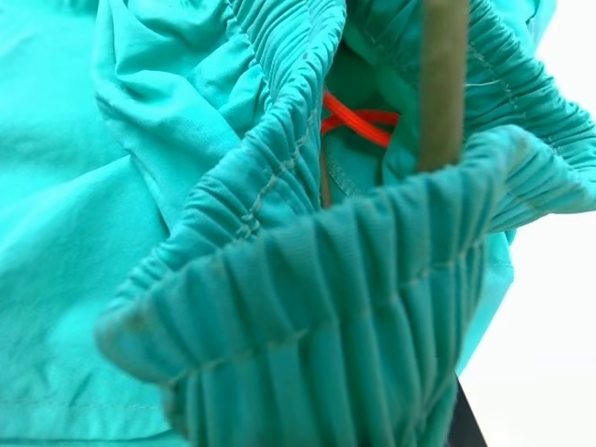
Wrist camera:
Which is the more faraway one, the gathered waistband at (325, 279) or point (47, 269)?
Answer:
point (47, 269)
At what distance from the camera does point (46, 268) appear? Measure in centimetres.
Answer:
11.3
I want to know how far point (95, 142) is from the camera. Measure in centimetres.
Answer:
12.6
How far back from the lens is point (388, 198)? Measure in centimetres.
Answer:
6.1
